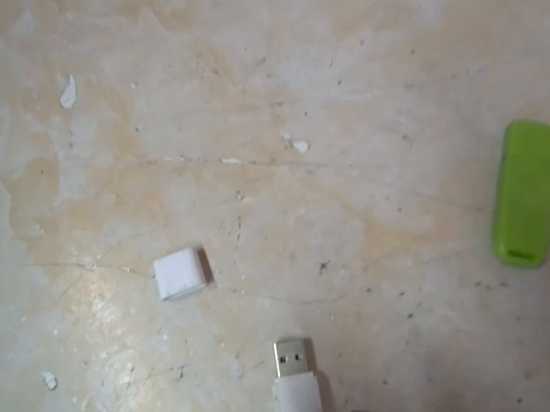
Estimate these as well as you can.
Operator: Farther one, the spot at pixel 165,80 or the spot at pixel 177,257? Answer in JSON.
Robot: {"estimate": "spot at pixel 165,80"}
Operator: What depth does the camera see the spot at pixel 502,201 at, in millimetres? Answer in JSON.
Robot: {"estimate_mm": 153}
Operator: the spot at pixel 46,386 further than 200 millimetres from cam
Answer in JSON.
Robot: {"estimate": false}
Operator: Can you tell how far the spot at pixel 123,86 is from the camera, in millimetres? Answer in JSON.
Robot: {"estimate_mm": 190}
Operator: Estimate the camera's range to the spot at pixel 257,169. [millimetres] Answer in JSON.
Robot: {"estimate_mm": 173}
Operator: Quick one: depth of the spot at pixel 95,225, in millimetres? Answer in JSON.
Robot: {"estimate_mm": 171}
